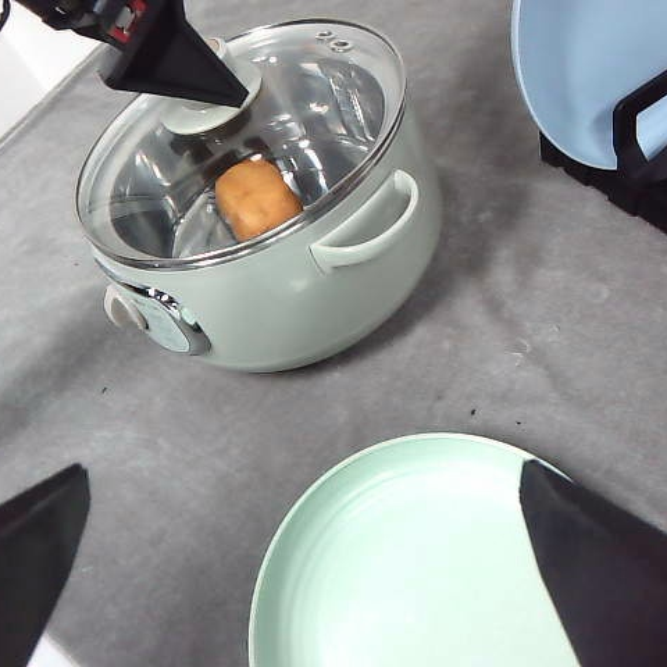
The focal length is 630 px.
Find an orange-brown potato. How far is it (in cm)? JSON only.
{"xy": [254, 198], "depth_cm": 44.2}
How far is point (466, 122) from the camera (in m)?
0.559
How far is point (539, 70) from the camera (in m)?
0.408
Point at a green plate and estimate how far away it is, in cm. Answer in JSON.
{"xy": [399, 563], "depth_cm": 35.2}
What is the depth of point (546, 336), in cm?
41.0
